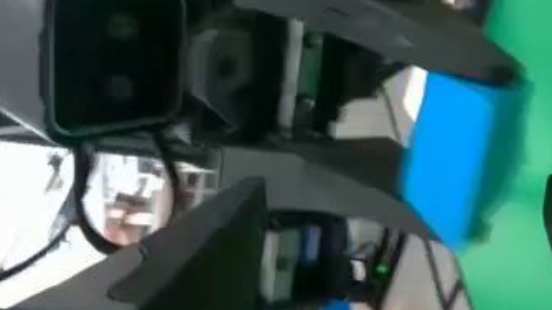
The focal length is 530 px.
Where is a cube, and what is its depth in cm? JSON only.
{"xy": [465, 152], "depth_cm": 10.2}
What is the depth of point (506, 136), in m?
0.103
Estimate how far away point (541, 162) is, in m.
0.450
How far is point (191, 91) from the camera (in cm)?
17.1
